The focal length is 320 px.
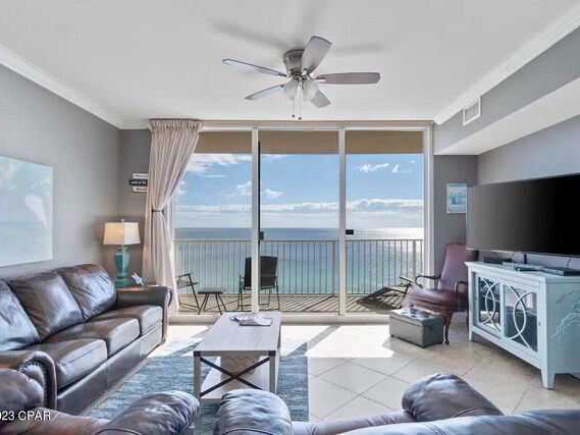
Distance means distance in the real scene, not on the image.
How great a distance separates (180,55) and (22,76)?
1429mm

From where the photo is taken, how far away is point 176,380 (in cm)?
273

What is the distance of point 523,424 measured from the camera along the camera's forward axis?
0.60 metres

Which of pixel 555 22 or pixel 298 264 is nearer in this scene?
pixel 555 22

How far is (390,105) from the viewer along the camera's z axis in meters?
3.58

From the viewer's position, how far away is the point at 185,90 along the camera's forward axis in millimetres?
3242

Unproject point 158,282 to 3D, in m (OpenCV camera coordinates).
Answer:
(-1.64, 0.82, 4.15)

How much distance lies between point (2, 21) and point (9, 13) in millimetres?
154

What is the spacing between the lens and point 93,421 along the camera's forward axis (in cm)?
133

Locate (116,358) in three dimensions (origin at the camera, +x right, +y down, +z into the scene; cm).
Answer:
(-134, 109, 258)

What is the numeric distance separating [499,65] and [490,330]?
248cm

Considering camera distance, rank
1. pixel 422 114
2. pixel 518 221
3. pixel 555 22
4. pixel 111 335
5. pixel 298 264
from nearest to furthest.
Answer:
1. pixel 555 22
2. pixel 111 335
3. pixel 518 221
4. pixel 422 114
5. pixel 298 264

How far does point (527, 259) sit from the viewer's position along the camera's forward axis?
10.6ft

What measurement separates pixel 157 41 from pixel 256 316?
234 centimetres

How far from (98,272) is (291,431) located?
10.4ft

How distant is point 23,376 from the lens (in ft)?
4.57

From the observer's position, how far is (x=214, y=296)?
16.0 feet

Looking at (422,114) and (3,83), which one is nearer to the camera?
(3,83)

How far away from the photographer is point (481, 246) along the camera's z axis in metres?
3.51

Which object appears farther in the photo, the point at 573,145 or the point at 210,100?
the point at 210,100

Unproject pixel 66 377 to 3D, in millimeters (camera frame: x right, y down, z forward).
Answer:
(-1350, 971, 2025)

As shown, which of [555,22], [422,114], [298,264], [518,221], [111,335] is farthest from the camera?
[298,264]

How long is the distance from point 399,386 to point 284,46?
2.78 meters
